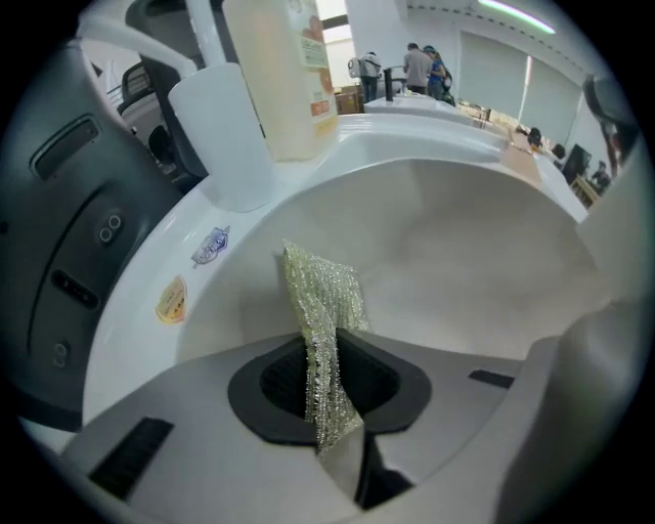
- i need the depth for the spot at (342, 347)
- The spot at (342, 347) lies at roughly 84 millimetres from the camera.
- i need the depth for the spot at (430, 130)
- The spot at (430, 130) lies at roughly 169 millimetres from the camera.
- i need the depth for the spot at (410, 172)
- The spot at (410, 172) lies at roughly 127 millimetres from the camera.
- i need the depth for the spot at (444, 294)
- The spot at (444, 294) lies at roughly 131 millimetres from the camera.
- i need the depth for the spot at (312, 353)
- The spot at (312, 353) lies at roughly 84 millimetres from the camera.
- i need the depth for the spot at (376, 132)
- The spot at (376, 132) lies at roughly 198 millimetres from the camera.
